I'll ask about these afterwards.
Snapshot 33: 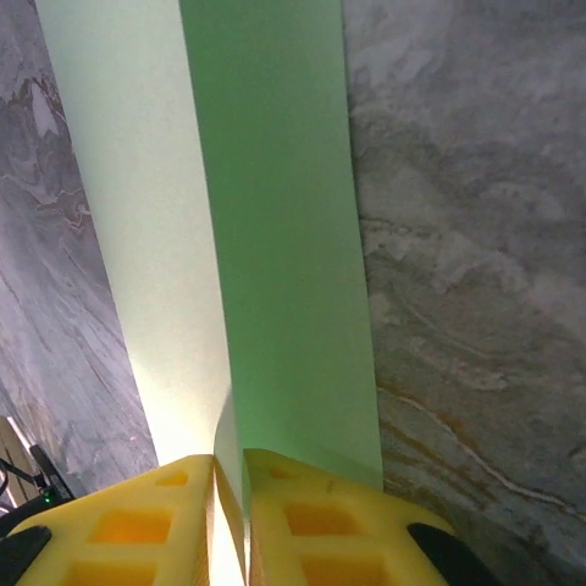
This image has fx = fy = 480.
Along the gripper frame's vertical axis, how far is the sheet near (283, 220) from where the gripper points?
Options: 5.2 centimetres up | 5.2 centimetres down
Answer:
5.2 centimetres up
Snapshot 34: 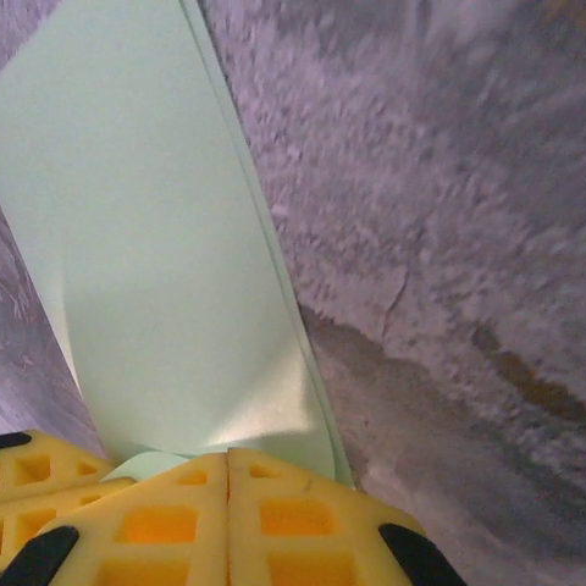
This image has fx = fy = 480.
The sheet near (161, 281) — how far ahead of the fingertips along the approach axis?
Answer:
2.4 centimetres
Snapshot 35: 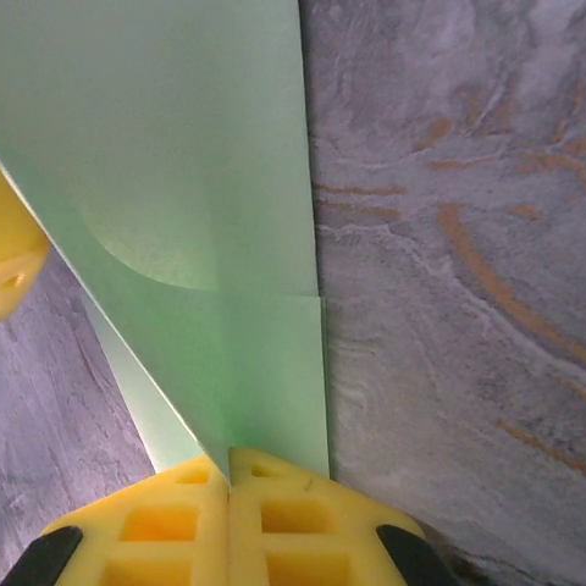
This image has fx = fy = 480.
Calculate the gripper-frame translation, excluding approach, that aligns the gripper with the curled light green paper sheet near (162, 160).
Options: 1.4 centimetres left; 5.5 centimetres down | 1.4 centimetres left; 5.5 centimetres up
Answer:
1.4 centimetres left; 5.5 centimetres up
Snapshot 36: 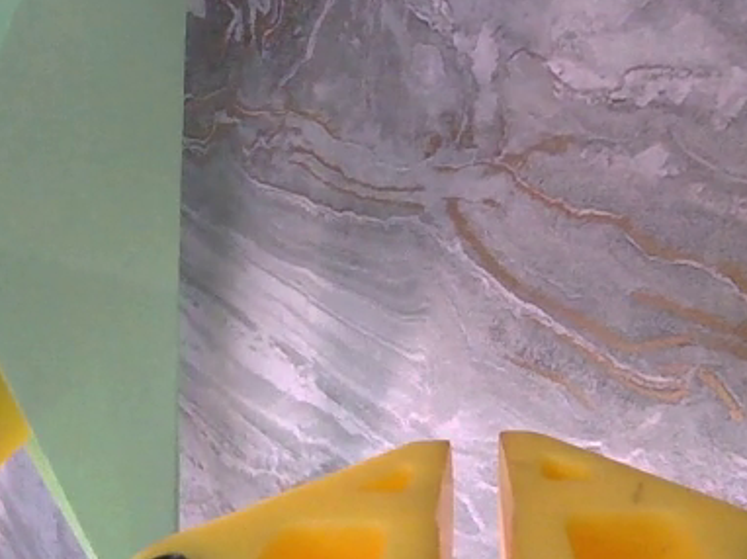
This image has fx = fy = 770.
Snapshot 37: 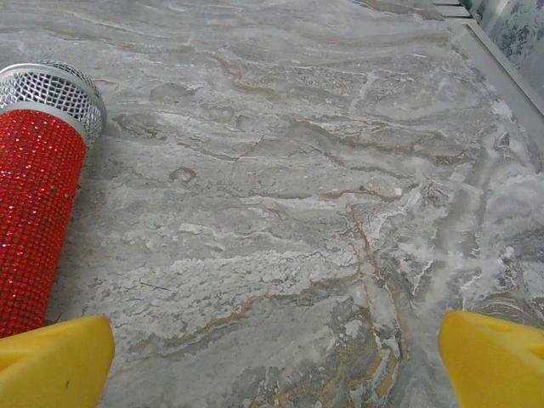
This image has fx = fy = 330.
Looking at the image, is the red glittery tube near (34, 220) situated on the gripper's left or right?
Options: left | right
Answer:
left
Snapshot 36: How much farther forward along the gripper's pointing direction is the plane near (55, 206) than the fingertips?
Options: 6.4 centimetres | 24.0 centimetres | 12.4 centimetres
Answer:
6.4 centimetres
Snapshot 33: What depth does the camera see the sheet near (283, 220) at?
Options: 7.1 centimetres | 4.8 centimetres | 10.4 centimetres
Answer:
7.1 centimetres
